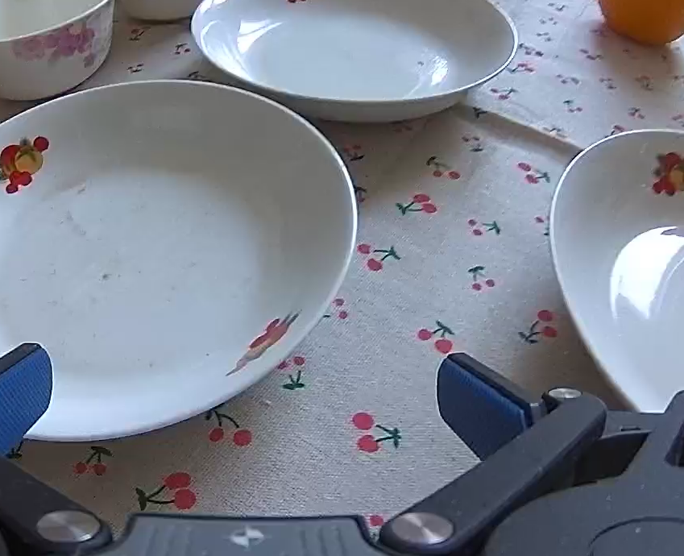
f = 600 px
1. What is the depth value of the point at (490,113)?
About 30.6 centimeters
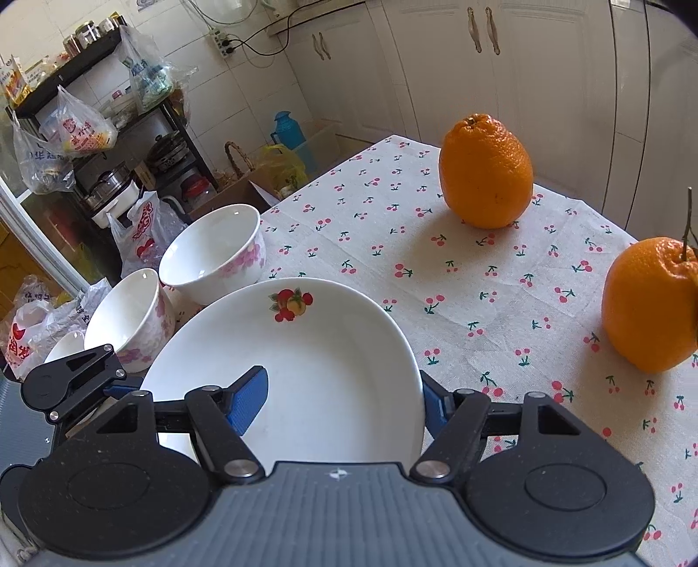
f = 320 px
2. What is the depth value of the point at (326,35)?
About 107.1 centimeters
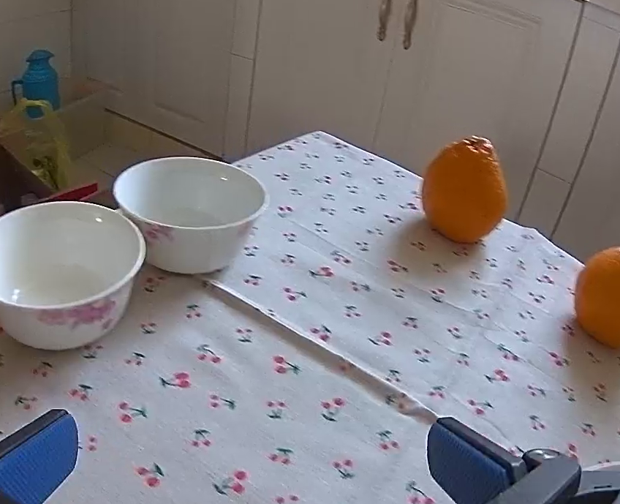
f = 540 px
3. What is the depth value of the point at (613,269)?
About 38.7 centimeters
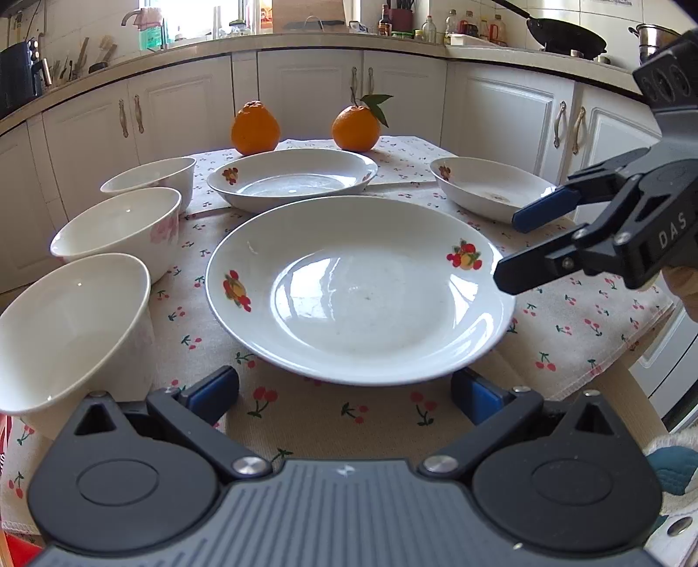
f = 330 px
4. What is the depth value of the point at (453,80)?
About 106.3 centimeters
